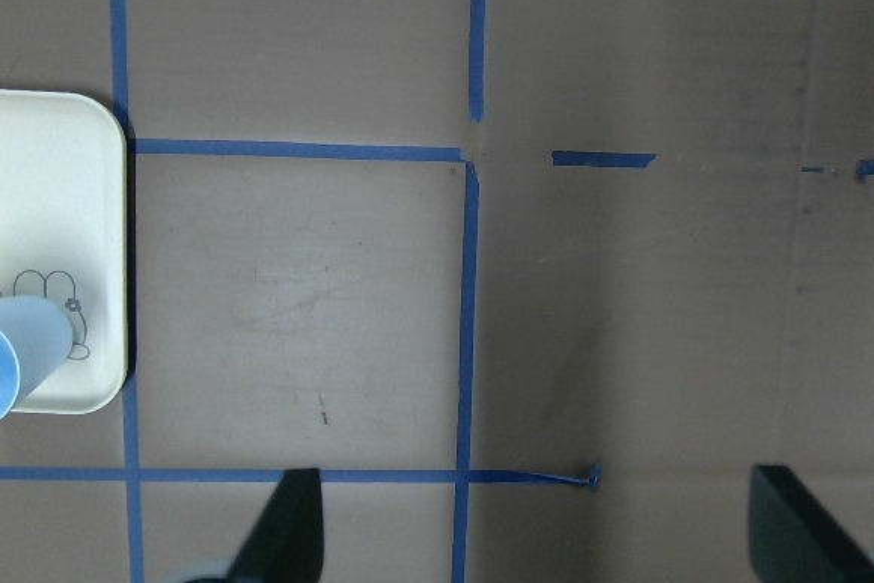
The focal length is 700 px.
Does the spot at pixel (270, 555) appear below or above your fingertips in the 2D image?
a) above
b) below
b
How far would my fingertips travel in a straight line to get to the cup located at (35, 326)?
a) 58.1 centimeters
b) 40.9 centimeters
b
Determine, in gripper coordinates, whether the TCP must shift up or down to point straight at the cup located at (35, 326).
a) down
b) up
a
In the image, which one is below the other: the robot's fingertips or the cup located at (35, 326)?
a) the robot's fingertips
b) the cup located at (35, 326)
a
